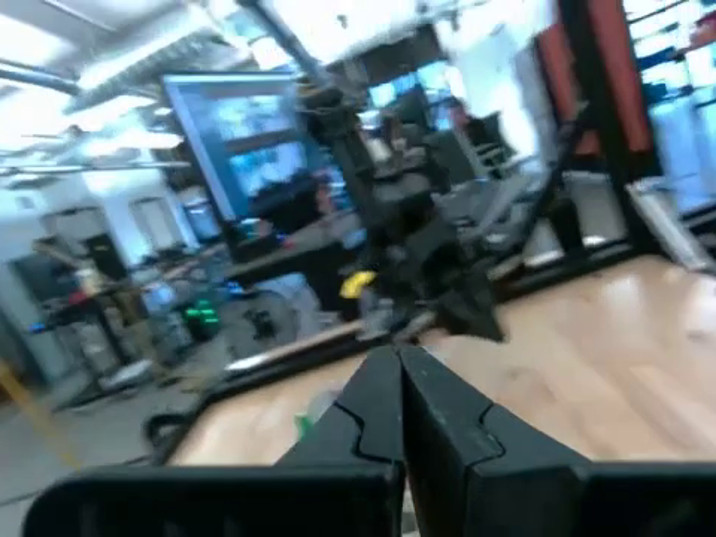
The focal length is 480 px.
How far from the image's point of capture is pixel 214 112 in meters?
1.367

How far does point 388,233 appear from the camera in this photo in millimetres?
580

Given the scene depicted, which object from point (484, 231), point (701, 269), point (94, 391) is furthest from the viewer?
point (94, 391)

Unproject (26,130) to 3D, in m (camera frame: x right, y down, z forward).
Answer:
(-3.423, -1.423, 4.874)

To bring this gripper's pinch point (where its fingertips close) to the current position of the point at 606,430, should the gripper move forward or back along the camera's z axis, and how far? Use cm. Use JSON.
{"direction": "forward", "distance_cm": 28.9}

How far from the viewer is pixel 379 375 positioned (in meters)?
0.087

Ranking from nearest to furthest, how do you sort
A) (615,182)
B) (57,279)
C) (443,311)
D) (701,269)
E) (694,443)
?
(694,443)
(443,311)
(701,269)
(615,182)
(57,279)

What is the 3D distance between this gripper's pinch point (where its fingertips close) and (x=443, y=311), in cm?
41.8

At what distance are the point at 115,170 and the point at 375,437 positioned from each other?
6.054 m

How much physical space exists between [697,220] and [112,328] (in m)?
5.090

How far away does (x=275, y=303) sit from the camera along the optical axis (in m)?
3.665

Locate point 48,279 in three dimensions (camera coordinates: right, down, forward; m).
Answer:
(-2.817, 0.102, 4.301)

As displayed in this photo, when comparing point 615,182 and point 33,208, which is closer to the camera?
point 615,182

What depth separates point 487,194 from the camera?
1.230 metres

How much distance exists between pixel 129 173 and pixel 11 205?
1.242m

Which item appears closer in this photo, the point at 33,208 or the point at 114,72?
the point at 114,72

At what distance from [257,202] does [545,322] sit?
1014 millimetres

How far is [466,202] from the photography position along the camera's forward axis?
1.233 meters

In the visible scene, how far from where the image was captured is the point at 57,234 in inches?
185.43

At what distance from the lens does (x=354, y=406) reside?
74mm

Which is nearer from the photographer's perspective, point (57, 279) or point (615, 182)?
point (615, 182)

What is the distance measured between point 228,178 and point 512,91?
4.491 meters

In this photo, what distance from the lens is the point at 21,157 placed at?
4.945 meters

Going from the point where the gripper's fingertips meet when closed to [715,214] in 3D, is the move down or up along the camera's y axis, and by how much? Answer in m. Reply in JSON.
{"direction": "up", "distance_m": 0.102}

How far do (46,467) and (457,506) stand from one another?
13.641ft

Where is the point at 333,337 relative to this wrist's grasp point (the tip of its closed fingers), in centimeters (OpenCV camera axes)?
(-5.1, 10.3, 74.6)

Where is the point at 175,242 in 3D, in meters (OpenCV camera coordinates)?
(-2.102, -0.299, 5.506)
